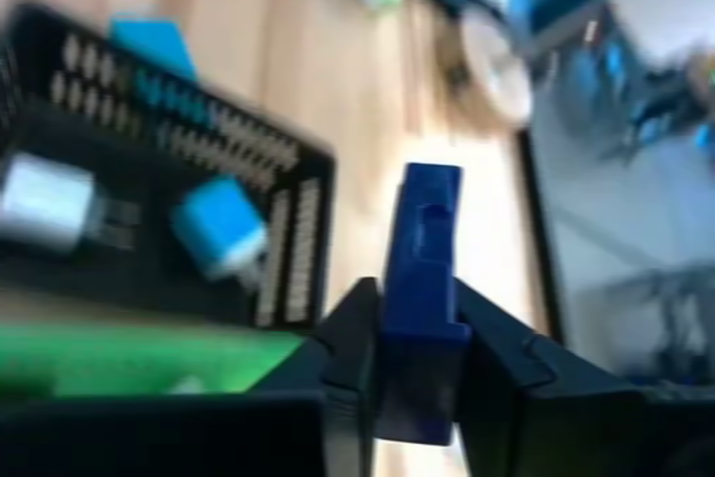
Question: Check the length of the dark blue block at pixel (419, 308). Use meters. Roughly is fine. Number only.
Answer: 0.07

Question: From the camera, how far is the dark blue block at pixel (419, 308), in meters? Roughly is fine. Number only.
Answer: 0.08

